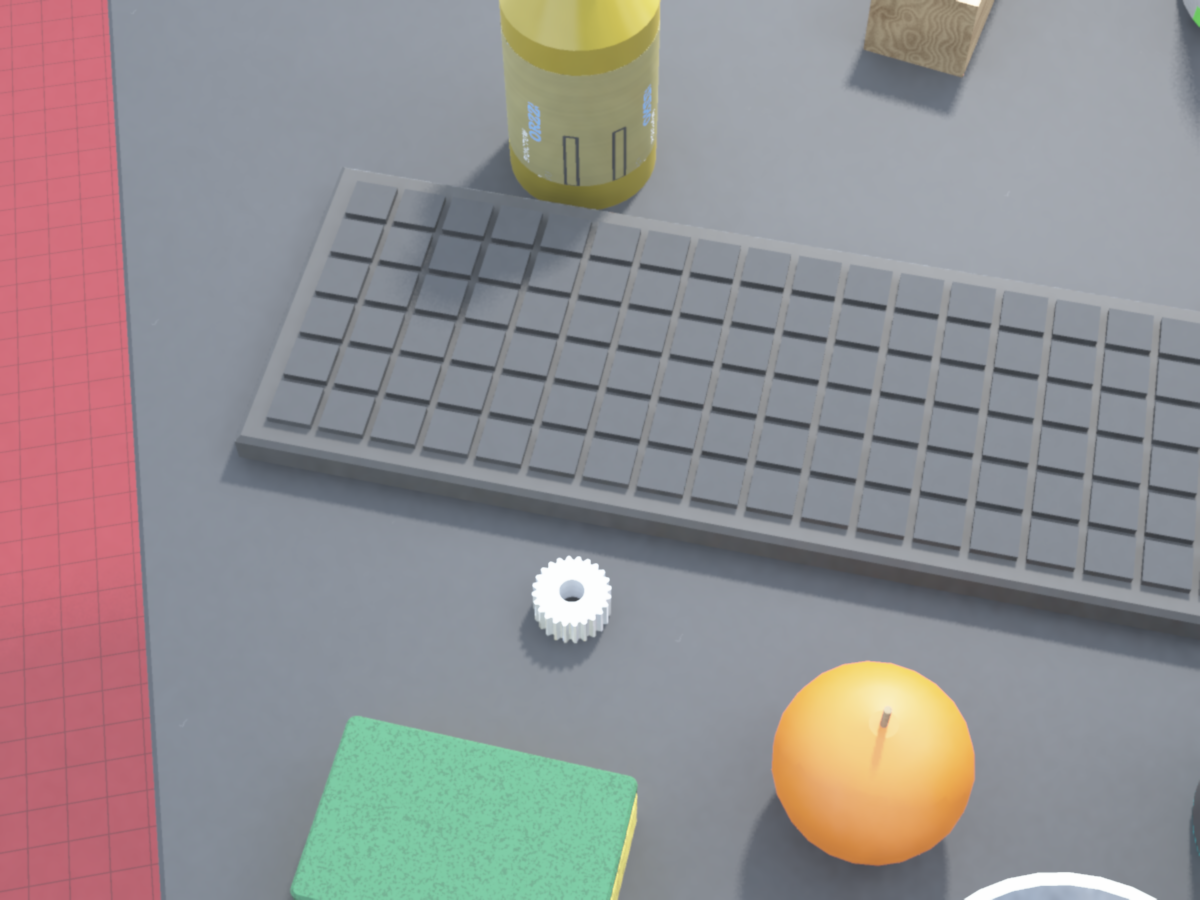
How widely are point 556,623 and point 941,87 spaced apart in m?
0.294

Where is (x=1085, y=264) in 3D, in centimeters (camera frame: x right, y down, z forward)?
(18.5, -7.1, 70.5)

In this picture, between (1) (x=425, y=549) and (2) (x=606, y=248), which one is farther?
(2) (x=606, y=248)

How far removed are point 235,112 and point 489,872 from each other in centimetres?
35.2

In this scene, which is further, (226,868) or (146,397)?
(146,397)

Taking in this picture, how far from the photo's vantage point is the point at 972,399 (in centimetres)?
65.2

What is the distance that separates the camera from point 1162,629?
2.025 ft

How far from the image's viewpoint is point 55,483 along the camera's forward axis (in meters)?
1.766

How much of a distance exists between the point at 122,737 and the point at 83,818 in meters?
0.078

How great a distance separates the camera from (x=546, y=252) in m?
0.693

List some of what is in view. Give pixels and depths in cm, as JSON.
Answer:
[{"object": "gear", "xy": [572, 585], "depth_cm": 62.3}]

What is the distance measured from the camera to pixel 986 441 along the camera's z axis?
642 millimetres

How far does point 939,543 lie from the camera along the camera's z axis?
0.621 meters

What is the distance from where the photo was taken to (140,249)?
0.713m

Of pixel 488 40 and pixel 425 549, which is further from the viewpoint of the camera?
pixel 488 40

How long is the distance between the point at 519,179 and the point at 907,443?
192mm

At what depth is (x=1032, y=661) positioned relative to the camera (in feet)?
2.020

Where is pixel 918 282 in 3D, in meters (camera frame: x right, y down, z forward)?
(0.117, -0.062, 0.680)
